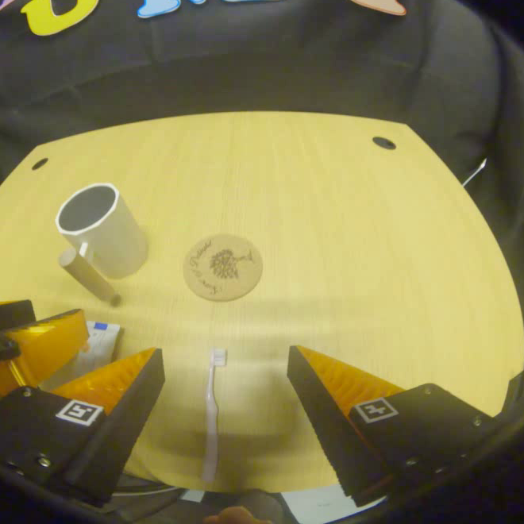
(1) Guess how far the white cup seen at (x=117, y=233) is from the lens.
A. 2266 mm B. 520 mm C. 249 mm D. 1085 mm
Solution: C.
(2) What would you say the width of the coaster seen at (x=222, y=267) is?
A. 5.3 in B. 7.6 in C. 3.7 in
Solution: C.
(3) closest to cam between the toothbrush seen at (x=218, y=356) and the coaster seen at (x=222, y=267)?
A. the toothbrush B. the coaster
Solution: A.
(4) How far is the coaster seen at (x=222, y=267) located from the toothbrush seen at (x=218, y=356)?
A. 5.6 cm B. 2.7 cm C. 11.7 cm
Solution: C.
